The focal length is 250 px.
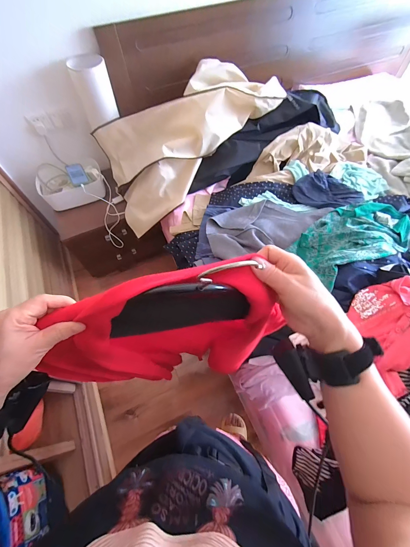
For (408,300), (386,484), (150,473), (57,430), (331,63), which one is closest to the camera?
(386,484)

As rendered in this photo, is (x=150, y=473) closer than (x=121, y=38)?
Yes

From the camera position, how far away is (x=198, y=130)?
1.02 m

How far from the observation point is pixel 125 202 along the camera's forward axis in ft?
3.97

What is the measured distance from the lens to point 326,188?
99.0 cm

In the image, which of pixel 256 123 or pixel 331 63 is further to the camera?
pixel 331 63

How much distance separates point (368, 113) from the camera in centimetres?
125.4

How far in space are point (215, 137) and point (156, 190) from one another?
34.0 centimetres

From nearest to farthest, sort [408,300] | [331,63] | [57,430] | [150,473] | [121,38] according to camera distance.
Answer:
[150,473] < [408,300] < [121,38] < [57,430] < [331,63]

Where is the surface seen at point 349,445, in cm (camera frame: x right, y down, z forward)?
(15.2, 18.2, 25.9)

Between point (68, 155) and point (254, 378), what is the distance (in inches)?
50.64

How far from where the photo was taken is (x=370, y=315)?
27.34 inches

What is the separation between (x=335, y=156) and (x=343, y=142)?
13.8 cm

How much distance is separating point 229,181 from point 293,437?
99.9 centimetres

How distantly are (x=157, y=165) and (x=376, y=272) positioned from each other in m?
0.91

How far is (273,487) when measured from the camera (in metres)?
0.37

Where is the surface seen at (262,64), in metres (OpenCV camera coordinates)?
(0.282, -1.022, 1.197)

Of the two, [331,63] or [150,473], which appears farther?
[331,63]

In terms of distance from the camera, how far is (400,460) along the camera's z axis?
227 millimetres

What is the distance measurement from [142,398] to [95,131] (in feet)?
4.10

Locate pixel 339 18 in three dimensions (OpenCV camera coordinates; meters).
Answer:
(0.653, -1.239, 1.192)

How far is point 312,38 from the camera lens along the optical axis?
3.974 feet

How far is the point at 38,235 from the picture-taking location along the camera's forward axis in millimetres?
1268
